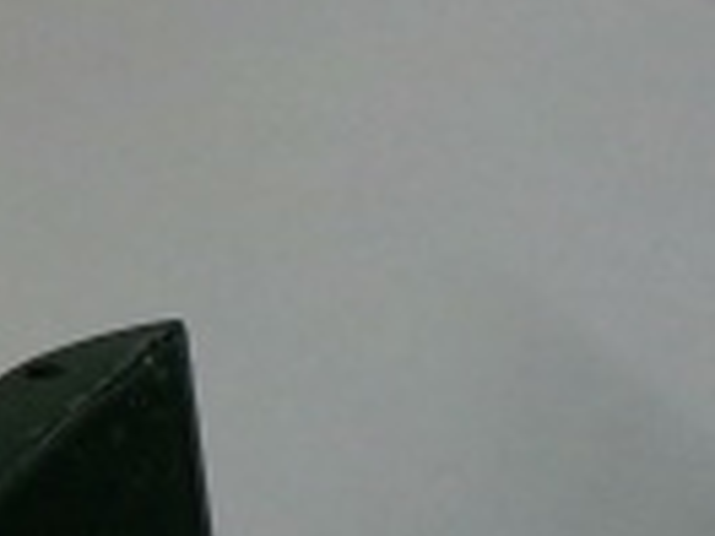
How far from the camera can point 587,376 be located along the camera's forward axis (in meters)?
0.139

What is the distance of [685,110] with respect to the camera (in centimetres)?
15.4

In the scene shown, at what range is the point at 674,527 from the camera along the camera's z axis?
126 mm

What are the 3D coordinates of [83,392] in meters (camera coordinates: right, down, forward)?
(-0.017, 0.008, 0.084)

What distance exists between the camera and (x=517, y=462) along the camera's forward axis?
5.38 inches

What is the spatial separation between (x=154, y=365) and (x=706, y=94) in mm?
93

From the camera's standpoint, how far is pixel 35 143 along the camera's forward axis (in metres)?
0.187

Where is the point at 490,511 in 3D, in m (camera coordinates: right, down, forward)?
(0.015, 0.028, 0.135)

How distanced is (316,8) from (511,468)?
0.268 feet

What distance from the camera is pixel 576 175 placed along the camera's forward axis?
15.4 cm

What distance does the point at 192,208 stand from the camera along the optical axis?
0.563ft

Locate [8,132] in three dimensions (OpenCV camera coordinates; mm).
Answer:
(-49, -20, 190)

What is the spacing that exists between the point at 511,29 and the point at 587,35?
1.1cm

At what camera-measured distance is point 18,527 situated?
7.5 cm

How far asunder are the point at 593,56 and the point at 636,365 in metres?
0.049

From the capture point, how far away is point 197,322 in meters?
0.162
